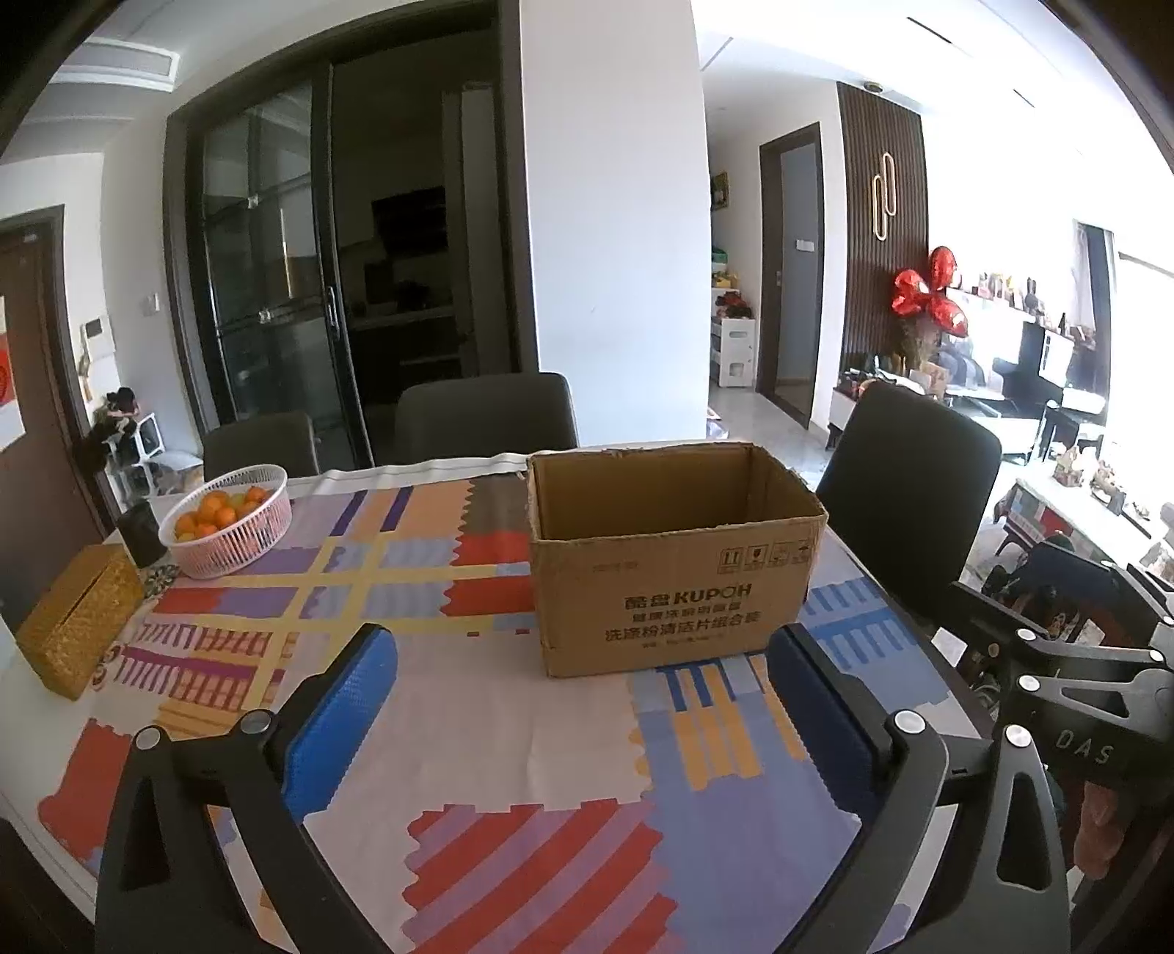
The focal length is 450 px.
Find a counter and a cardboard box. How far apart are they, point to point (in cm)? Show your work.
Counter: pixel (478, 742), depth ≈ 32.1 cm
Cardboard box: pixel (672, 562), depth ≈ 31.5 cm
Difference across the image ≈ 21.2 cm
Depth difference = 32.1 - 31.5 = 0.6 cm
Distance = √(difference across the image² + depth difference²) = √(21.2² + 0.6²) = 21.2 cm
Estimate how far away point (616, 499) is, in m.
0.450
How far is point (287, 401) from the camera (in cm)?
157.3
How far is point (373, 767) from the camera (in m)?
0.292
